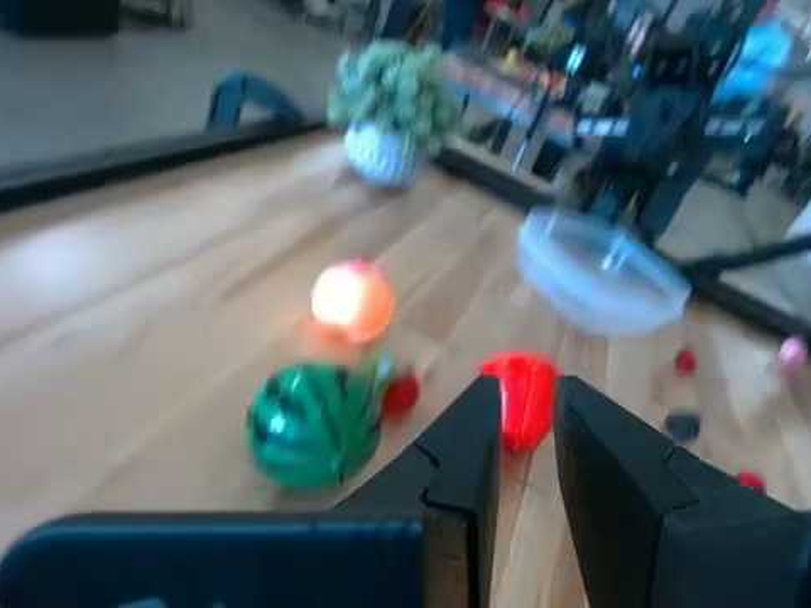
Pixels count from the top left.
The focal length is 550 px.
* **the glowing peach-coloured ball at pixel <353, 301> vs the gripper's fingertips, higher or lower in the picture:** higher
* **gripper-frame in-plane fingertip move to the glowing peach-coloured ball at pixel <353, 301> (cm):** left: 9.6 and down: 5.9
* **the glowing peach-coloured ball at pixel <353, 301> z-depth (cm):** 35.0
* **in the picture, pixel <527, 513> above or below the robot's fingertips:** below
